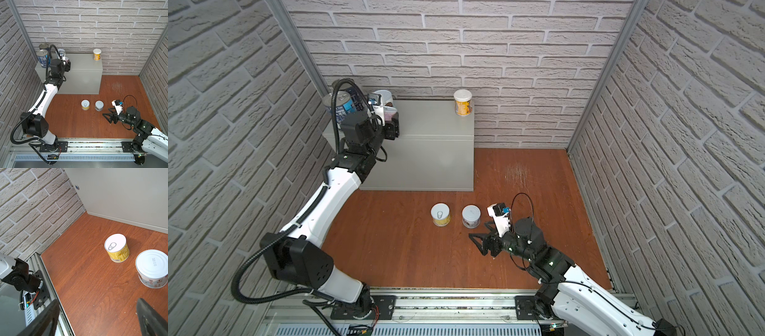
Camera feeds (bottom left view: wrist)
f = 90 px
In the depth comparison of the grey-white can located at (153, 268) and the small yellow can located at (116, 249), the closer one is the grey-white can.
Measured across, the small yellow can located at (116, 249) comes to 7cm.
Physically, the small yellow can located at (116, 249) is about 10cm in length.
